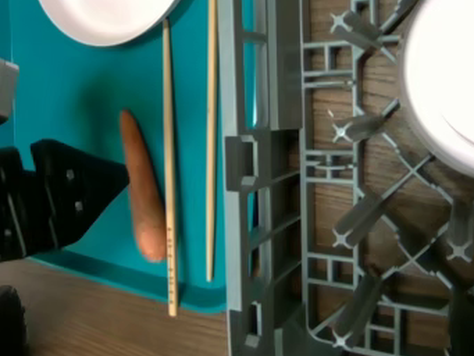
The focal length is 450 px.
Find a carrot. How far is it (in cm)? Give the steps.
Pixel: (148, 209)
Opposite edges: (135, 120), (155, 260)
Size in the image = √((155 - 135)² + (260 - 120)²) = 141 px
True size ≈ 11.7 cm
Distance = focal length · true size / size in the image = 450 · 11.7 / 141 = 37.3 cm
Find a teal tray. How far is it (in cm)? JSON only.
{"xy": [82, 81], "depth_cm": 41.6}
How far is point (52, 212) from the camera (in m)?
0.273
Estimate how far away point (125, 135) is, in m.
0.376
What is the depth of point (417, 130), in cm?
20.8
